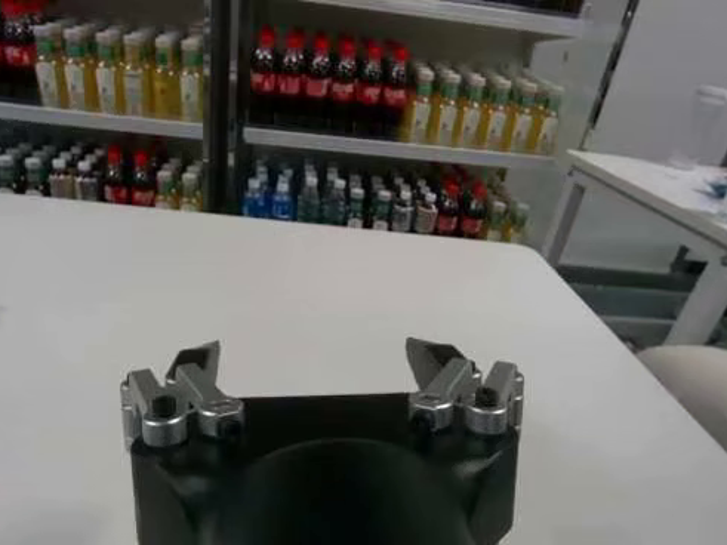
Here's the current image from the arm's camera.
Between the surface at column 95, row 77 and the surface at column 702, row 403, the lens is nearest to the surface at column 702, row 403.
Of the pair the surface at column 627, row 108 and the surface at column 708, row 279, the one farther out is the surface at column 627, row 108.
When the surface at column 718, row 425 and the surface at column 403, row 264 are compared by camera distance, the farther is the surface at column 718, row 425.
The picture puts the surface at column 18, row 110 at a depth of 118 centimeters.
